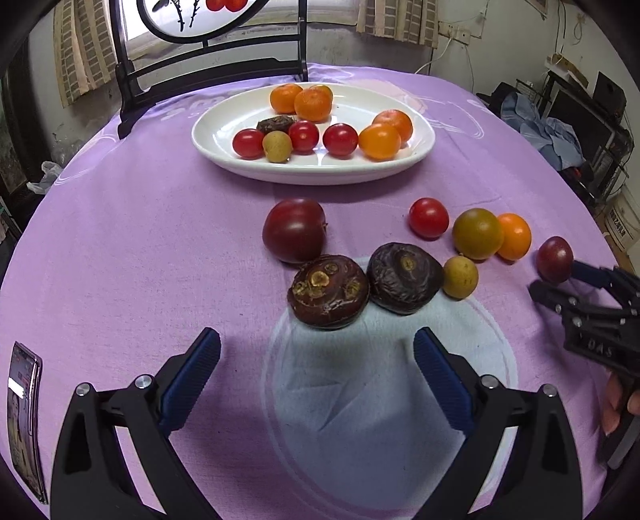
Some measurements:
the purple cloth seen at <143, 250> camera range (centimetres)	16
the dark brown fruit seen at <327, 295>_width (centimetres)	4
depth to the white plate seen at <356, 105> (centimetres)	29
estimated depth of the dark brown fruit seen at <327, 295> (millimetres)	121
